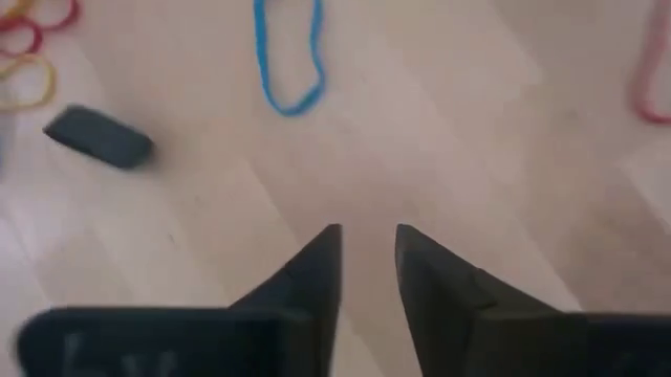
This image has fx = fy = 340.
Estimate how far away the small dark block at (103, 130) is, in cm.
17.4
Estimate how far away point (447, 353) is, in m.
0.068
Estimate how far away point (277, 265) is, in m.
0.172
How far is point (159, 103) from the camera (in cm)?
18.4
